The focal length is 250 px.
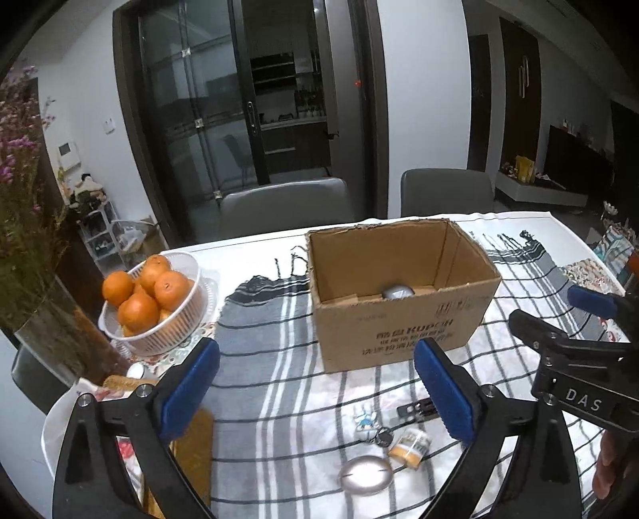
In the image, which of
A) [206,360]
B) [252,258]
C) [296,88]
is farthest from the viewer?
[296,88]

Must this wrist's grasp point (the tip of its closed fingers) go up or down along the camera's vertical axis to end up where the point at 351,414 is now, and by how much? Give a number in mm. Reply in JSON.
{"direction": "down", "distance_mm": 153}

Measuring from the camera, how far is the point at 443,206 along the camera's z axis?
0.665 m

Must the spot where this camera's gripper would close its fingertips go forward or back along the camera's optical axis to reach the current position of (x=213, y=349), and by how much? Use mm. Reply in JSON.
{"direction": "back", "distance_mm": 28}

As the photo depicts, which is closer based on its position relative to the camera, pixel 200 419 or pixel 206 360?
pixel 206 360

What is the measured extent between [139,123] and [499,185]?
10.968 feet

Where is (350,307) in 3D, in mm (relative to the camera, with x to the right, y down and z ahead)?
(33, 34, 233)

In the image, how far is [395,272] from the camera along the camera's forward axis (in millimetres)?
400

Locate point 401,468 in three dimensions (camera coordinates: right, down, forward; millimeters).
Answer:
(103, 239, 213)

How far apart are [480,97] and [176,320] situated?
135.44 inches

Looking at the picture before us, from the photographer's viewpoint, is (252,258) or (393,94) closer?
(252,258)

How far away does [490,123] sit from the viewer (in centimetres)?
191.8

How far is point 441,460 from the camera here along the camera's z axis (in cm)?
20.9

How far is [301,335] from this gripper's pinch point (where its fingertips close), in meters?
0.270

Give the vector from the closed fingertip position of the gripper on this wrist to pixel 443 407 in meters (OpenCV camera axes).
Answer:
(0.049, 0.018, -0.056)

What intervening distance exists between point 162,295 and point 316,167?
314.2cm

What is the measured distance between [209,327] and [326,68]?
1.539 m

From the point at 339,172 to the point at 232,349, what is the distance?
1483mm

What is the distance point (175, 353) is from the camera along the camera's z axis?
0.377m

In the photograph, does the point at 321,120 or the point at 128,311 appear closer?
the point at 128,311

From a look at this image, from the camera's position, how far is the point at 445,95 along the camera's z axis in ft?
3.364

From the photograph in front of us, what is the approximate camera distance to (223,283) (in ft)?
1.687

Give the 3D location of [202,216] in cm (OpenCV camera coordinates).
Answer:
(-81.0, -39.3, 157.9)

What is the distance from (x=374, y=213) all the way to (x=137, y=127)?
66.43 inches

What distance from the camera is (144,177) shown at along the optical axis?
3.962ft

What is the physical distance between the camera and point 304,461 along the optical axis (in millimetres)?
237

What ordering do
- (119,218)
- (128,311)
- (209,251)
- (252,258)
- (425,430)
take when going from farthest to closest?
(119,218), (209,251), (252,258), (128,311), (425,430)
